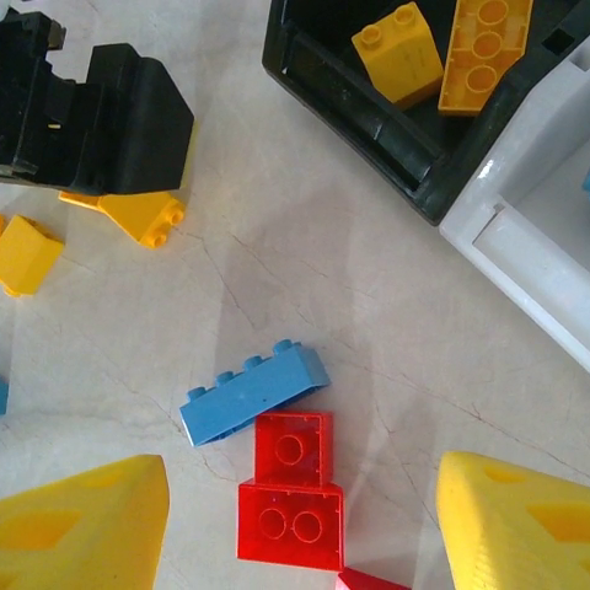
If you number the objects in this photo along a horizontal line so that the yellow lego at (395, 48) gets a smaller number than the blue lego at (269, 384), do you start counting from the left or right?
right

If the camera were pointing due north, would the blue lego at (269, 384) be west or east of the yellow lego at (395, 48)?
west

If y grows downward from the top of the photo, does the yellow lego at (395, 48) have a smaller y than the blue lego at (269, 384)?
yes

